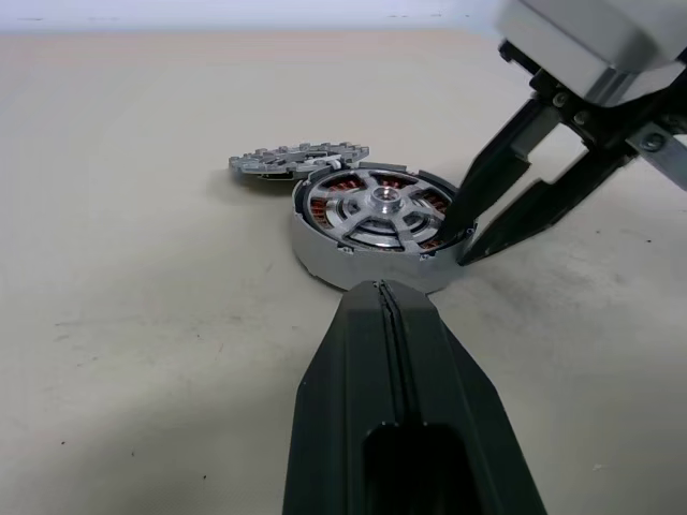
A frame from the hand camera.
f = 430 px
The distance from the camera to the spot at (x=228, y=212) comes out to 24.0 centimeters.
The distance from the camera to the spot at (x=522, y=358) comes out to 17.4 centimeters.
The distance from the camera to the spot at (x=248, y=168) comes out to 24.2 centimeters.
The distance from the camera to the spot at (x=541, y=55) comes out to 12.4 centimeters.
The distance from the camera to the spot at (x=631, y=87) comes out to 11.3 centimeters.
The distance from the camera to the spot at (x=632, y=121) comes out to 14.2 centimeters.
